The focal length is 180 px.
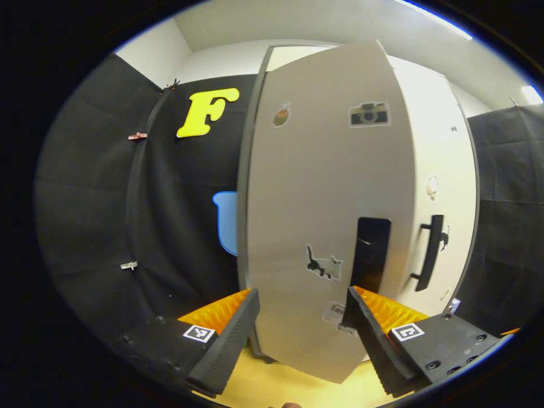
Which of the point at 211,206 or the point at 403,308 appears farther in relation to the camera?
the point at 211,206

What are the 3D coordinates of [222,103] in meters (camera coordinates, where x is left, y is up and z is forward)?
(0.258, 0.535, 0.716)

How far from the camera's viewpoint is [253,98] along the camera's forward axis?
0.313 meters

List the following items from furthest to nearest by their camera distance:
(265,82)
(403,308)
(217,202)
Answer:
(217,202), (265,82), (403,308)

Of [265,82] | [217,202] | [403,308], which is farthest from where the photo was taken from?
[217,202]

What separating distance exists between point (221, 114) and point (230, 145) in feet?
0.662

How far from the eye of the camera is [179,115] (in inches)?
28.56

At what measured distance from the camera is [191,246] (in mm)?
715

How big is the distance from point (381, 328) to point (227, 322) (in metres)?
0.087

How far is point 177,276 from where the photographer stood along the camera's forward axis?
734mm

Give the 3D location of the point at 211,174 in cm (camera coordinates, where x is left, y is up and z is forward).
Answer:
(25.0, 13.6, 70.5)

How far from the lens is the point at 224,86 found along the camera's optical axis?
2.353 feet

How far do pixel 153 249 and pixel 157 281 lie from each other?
207 millimetres

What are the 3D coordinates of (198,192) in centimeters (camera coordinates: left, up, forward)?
(31.0, 5.2, 70.9)

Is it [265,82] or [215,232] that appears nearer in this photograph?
[265,82]

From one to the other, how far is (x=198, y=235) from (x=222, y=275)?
21.9 centimetres

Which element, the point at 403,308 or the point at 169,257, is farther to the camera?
the point at 169,257

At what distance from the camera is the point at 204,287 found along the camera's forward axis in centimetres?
72.1

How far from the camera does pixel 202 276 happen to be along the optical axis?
71.8 cm

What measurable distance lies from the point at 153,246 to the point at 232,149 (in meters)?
0.638

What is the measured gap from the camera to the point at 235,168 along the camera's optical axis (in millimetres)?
697

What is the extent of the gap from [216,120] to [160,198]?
0.465 metres

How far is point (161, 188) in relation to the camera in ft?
2.369
